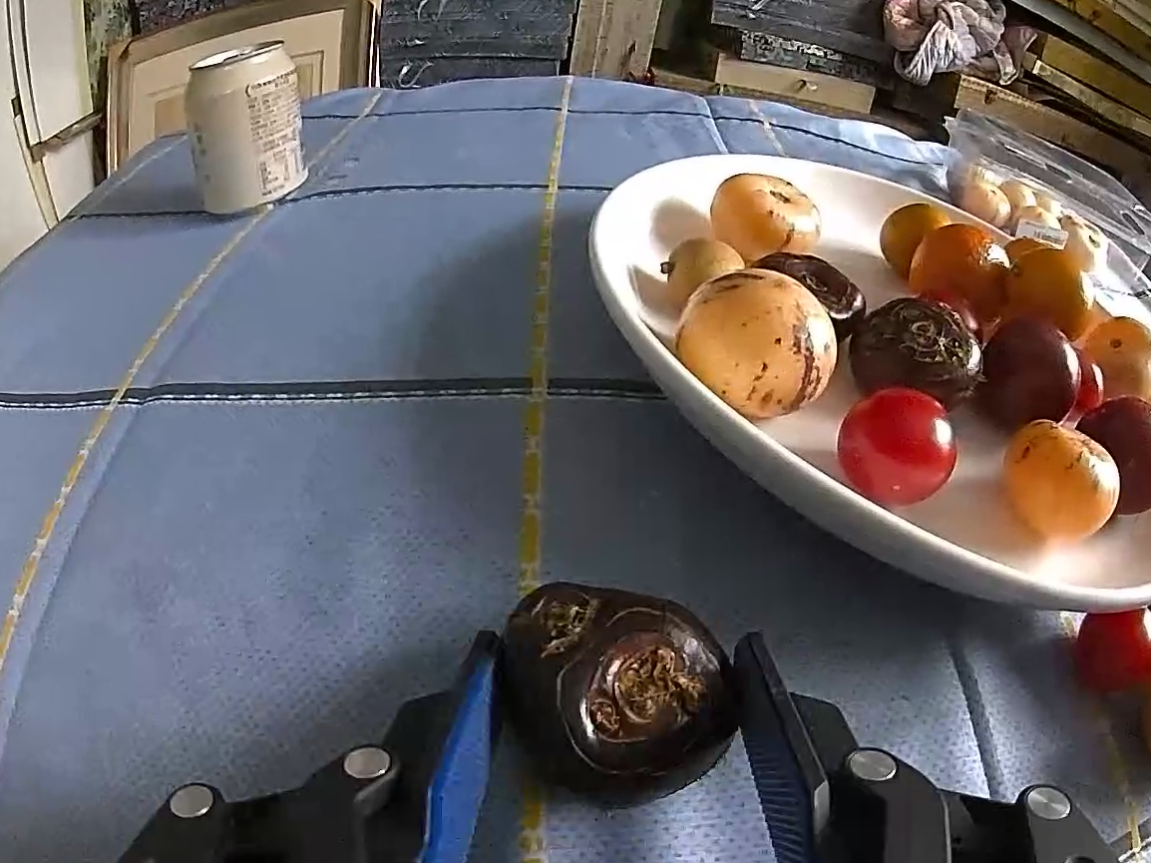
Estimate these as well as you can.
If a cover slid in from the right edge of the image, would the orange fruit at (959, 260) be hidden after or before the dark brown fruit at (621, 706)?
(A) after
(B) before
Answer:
(B) before
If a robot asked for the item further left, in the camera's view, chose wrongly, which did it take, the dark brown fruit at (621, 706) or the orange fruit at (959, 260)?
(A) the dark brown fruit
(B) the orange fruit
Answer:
(B) the orange fruit
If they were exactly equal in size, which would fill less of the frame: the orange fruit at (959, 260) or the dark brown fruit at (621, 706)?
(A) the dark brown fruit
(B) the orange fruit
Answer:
(B) the orange fruit
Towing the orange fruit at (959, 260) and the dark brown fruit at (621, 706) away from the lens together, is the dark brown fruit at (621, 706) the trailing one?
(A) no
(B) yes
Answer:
(B) yes
